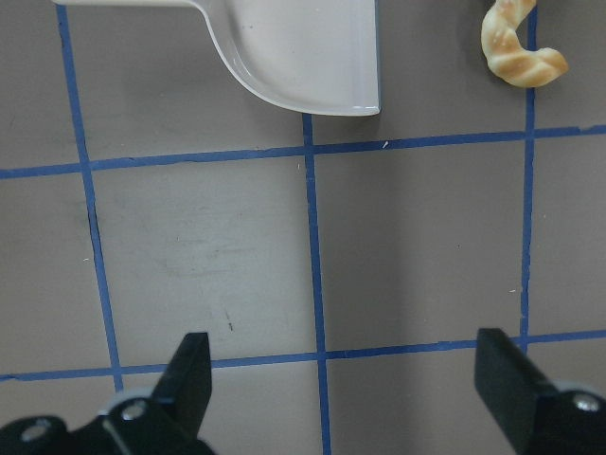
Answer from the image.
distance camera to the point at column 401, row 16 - 45.3 centimeters
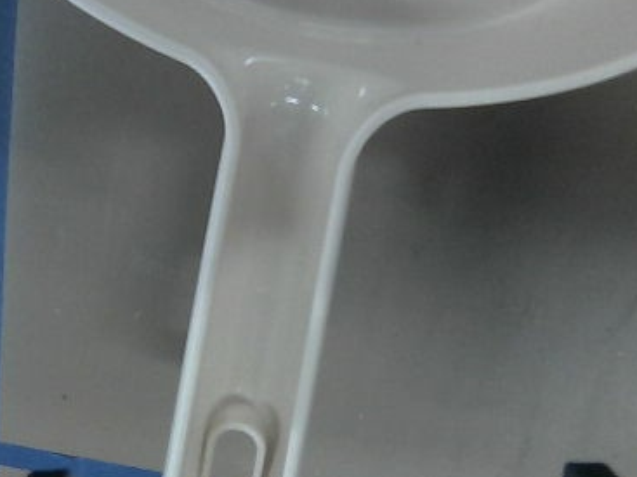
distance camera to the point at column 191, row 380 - 18.4 centimeters
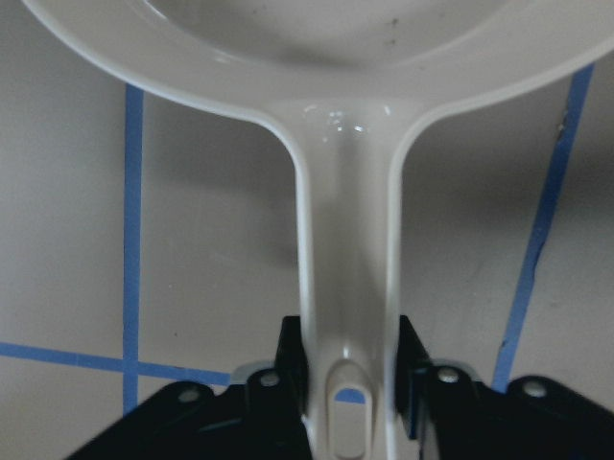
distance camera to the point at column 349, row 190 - 15.2 centimeters
